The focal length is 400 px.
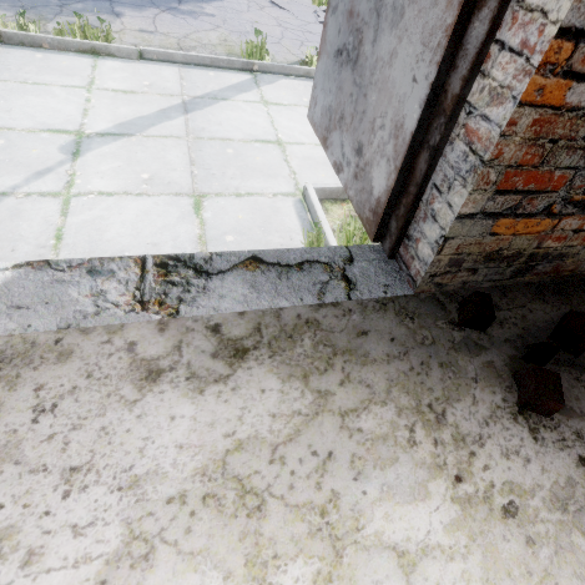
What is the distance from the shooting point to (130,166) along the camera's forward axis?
12.6 ft

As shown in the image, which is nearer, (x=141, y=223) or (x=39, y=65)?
(x=141, y=223)

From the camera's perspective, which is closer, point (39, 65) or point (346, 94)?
point (346, 94)

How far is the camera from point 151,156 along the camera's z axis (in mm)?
3999

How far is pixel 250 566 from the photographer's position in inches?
37.3

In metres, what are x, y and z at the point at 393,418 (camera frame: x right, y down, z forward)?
(0.31, 0.38, 1.22)

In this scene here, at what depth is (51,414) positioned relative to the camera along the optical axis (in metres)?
1.11

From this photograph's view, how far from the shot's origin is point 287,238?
3498 mm

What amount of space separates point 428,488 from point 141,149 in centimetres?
401

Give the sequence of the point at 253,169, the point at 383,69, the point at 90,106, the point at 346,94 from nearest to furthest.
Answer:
the point at 383,69 < the point at 346,94 < the point at 253,169 < the point at 90,106

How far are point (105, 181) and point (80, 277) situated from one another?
2.59 m

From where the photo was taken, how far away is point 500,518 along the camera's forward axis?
1.07 meters

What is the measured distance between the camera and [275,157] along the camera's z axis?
14.2 ft

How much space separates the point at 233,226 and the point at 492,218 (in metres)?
2.50

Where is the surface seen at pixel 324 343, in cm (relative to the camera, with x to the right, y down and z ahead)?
(12, 17, 136)

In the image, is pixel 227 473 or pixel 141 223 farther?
pixel 141 223

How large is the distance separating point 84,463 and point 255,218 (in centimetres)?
278

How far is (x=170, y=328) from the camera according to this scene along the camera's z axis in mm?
1326

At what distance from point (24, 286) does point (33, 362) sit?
30cm

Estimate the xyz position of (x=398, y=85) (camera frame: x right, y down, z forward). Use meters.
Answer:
(0.40, -0.78, 1.42)

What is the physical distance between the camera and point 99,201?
346 centimetres

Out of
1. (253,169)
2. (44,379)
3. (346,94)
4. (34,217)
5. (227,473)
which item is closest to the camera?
(227,473)

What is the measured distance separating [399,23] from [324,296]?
1.04m
